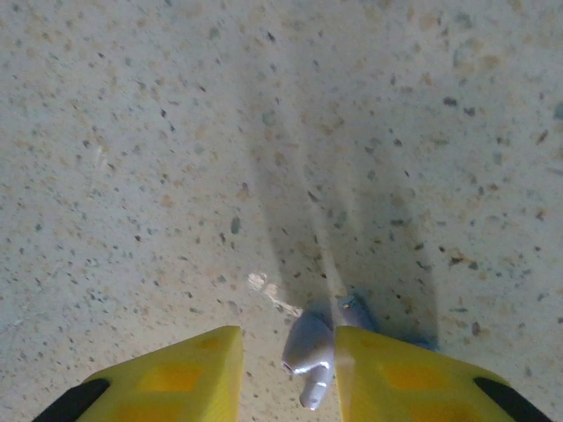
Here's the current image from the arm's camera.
depth to the pale lilac earbud at 310,350 (millimetres) ... 96
farther from lens, pixel 332,318 or pixel 52,141 ... pixel 52,141
pixel 180,356 depth (millimetres) ... 72
pixel 54,162 camera distance (millimetres) ... 131
pixel 251,190 depth from viewpoint (millimetres) ... 102
est. distance the pale lilac earbud at 310,350 to pixel 538,386 (millimetres) ... 57
estimated depth of pixel 323,279 (millimetres) ... 100
